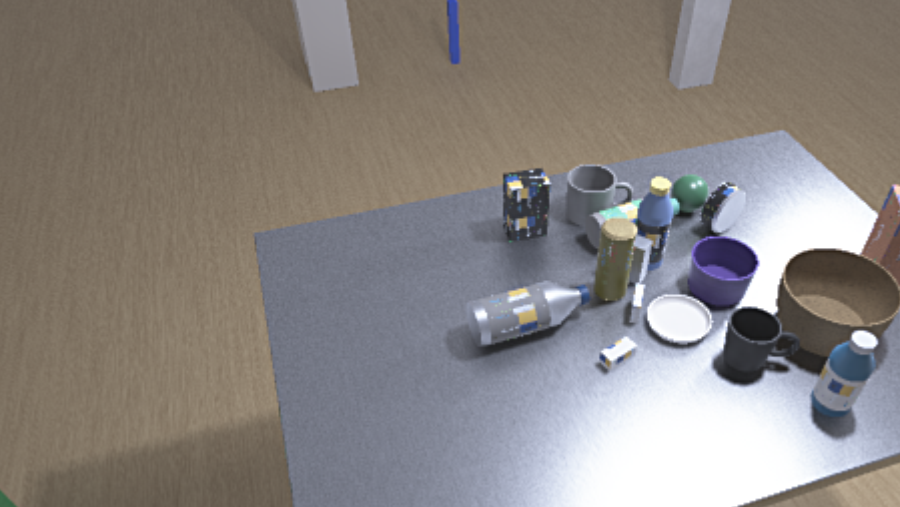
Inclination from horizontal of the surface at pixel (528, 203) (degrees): 90
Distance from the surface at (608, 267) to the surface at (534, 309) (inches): 5
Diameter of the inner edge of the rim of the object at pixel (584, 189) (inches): 3
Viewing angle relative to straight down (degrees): 49
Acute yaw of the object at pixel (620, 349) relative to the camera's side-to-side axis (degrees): 33
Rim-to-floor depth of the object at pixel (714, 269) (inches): 2
